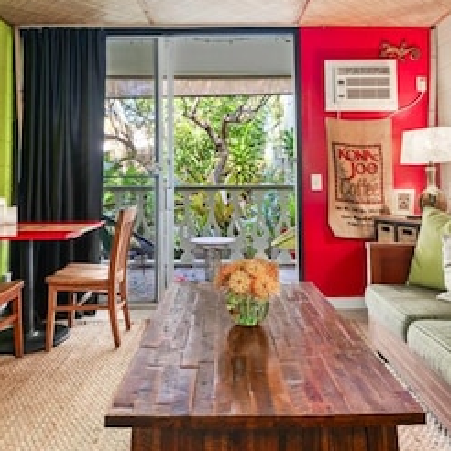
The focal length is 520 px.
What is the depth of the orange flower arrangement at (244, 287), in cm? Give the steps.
Opposite edges: (249, 257), (249, 327)
True span ≈ 25.6 cm
Span in the image = 327 − 257 = 70 px
Distance = focal length × true span ÷ span in the image = 520 × 25.6 ÷ 70 = 190.2 cm
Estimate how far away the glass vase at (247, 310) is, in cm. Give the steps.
Opposite edges: (225, 303), (270, 303)
True span ≈ 16.8 cm
Span in the image = 270 − 225 = 45 px
Distance = focal length × true span ÷ span in the image = 520 × 16.8 ÷ 45 = 194.1 cm
